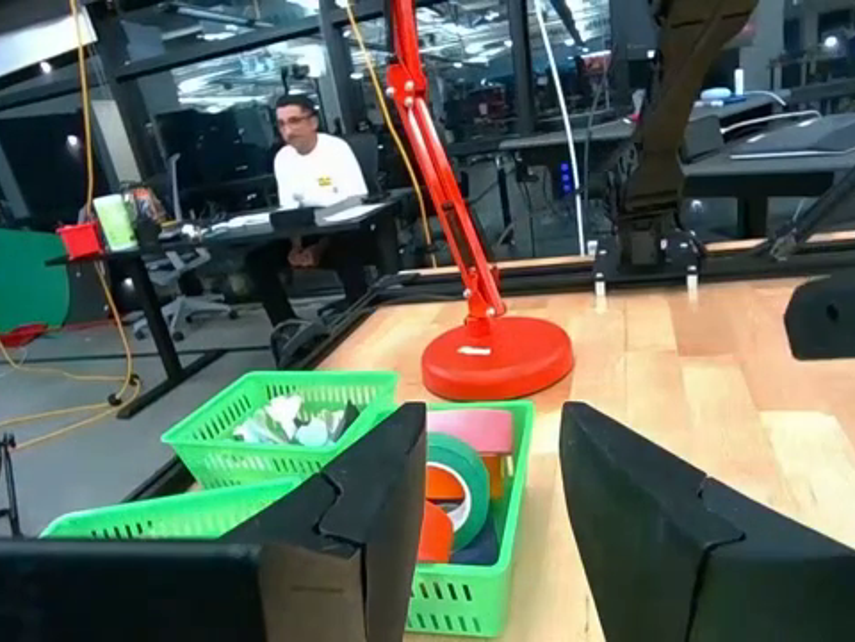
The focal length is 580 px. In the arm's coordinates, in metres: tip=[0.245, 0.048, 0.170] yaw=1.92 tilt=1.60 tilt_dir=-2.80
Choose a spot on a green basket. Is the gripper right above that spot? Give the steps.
Green basket: at (228, 462)
Where the gripper would land: below the picture
Offset right in the picture ~ -0.187 m
Offset up in the picture ~ 0.267 m
Picture right, in the arm's axes = (cos(yaw), sin(yaw)) = (cos(1.92), sin(1.92)) = (-0.342, 0.940)
Picture up, in the arm's axes = (-sin(yaw), cos(yaw)) = (-0.940, -0.342)
Move = offset right * picture right + offset up * picture up = -0.187 * (-0.342, 0.940) + 0.267 * (-0.940, -0.342) = (-0.187, -0.267) m
Goal = tip + move = (0.245, 0.048) + (-0.187, -0.267) = (0.058, -0.219) m
Length of the move = sqrt((-0.187)**2 + (-0.267)**2) = 0.326 m
Lined up (within 0.02 m)? 0.326 >= 0.02, so no
